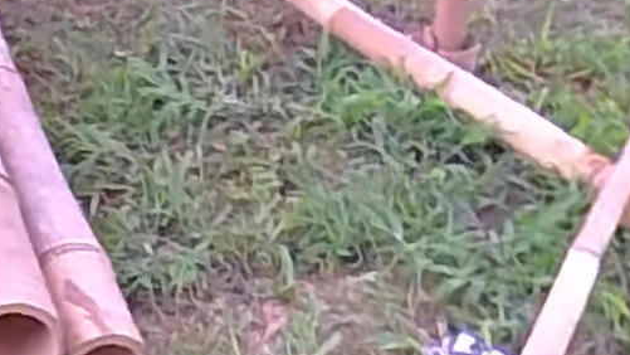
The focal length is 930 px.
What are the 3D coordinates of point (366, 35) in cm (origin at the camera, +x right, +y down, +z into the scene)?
(8.5, -23.7, 156.0)

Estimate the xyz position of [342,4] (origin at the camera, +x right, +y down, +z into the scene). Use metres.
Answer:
(0.047, -0.302, 1.618)

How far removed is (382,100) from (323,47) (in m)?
0.267

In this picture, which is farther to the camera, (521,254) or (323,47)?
(323,47)

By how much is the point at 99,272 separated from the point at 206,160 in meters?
0.416

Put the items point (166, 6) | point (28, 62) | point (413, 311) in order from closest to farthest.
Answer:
point (413, 311) < point (28, 62) < point (166, 6)

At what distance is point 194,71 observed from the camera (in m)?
1.487

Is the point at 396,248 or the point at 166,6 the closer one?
the point at 396,248

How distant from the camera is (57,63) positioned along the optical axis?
4.822 feet

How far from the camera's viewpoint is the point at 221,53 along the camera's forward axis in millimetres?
1509

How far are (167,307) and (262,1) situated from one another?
0.956 meters

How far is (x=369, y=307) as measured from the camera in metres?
0.977

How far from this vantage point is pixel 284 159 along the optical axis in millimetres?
1238

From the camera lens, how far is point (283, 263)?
39.97 inches

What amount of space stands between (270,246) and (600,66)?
76.5cm

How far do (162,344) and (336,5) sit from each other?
892 mm

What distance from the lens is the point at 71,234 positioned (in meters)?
0.898

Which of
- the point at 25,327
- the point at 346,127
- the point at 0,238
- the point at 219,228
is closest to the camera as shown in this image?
the point at 25,327

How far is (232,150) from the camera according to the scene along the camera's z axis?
4.189ft

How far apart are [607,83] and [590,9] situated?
0.509m

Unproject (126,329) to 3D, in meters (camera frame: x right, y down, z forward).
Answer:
(-0.162, 0.131, 0.791)

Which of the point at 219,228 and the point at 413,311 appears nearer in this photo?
the point at 413,311

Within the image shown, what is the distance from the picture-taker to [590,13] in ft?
6.316
